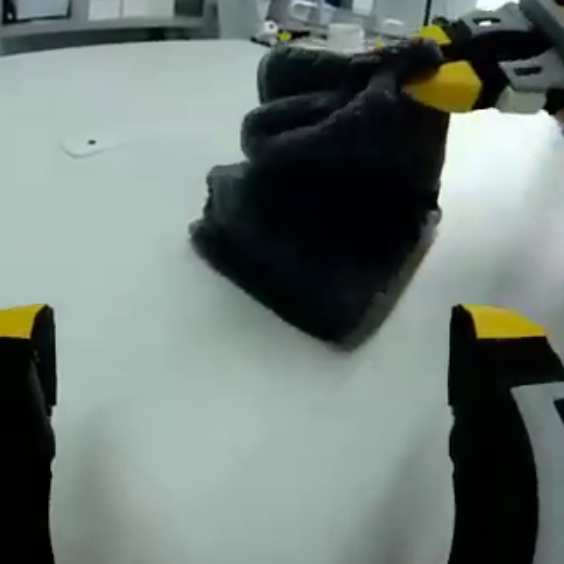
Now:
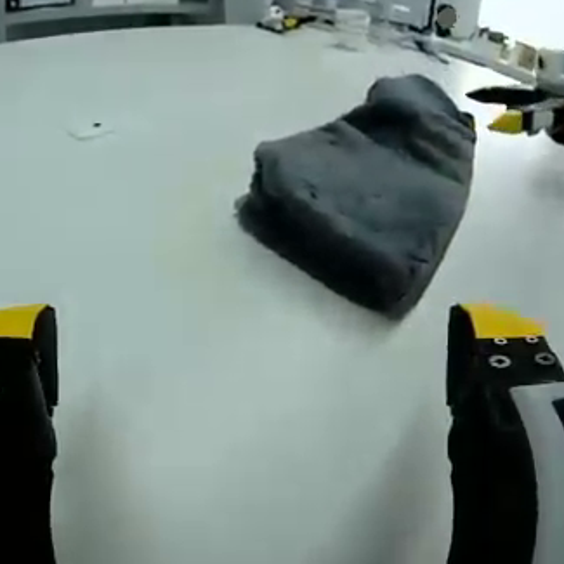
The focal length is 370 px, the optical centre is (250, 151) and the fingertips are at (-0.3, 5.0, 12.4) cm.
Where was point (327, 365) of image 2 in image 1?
[290, 392]
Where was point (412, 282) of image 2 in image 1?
[366, 313]
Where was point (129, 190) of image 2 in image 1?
[120, 207]
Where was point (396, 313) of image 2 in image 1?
[350, 344]
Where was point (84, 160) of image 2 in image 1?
[75, 177]
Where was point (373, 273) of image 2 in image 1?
[327, 305]
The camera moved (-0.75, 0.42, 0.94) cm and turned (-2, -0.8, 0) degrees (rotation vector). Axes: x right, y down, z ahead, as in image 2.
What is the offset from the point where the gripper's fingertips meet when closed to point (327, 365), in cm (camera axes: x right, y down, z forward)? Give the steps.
Same point in image 1: (290, 392)
Lens distortion: too large to triangulate
Depth by eye ~ 16.1 cm
Right of the camera ~ 3.9 cm
Down from the camera ~ 10.8 cm
From the fingertips = (right, down, depth) - fingertips = (3.9, 10.8, 16.1) - (-0.3, 5.0, 12.4) = (4.2, 5.8, 3.7) cm
Would the fingertips close on that exact spot? no
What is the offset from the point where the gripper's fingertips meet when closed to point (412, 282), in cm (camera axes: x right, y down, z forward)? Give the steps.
Same point in image 1: (366, 313)
Lens distortion: too large to triangulate
Depth by eye ~ 18.7 cm
Right of the camera ~ 9.2 cm
Down from the camera ~ 7.4 cm
From the fingertips = (right, down, depth) - fingertips = (9.2, 7.4, 18.7) - (-0.3, 5.0, 12.4) = (9.5, 2.4, 6.3) cm
Would the fingertips close on that exact spot? no
